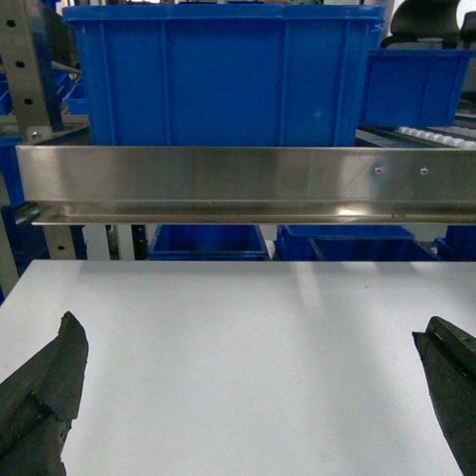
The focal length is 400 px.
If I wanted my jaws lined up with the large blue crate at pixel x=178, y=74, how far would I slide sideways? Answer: 5.5 cm left
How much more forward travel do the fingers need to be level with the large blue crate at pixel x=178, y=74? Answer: approx. 42.4 cm
